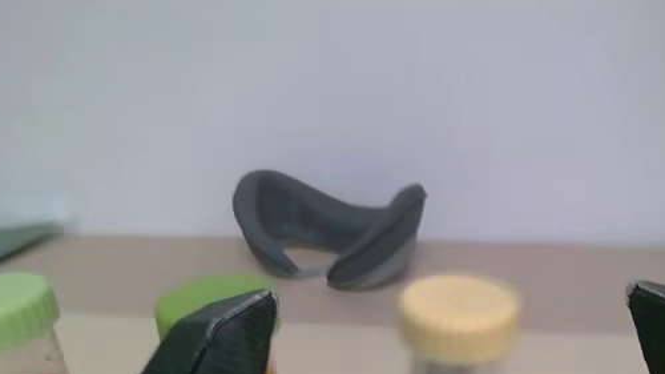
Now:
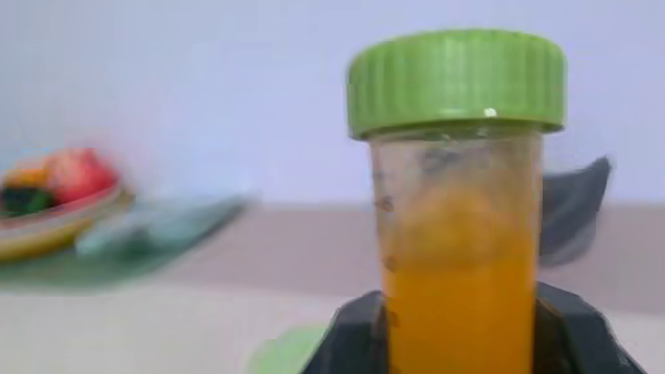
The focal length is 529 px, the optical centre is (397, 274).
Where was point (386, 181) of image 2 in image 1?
moved
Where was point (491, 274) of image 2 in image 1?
moved
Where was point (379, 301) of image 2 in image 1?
moved
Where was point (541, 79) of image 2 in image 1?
moved
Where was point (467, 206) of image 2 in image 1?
moved
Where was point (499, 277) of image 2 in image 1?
moved
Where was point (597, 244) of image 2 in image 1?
[411, 277]
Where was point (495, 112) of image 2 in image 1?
moved
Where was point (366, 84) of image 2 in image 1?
moved
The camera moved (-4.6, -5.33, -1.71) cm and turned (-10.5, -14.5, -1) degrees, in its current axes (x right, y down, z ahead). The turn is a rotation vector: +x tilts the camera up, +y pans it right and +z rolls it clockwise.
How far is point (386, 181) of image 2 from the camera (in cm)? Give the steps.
In image 1: it moved, so can't triangulate
Depth ~ 7.8 cm
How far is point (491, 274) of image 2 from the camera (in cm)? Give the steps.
In image 1: it moved, so can't triangulate
Depth ~ 7.5 cm
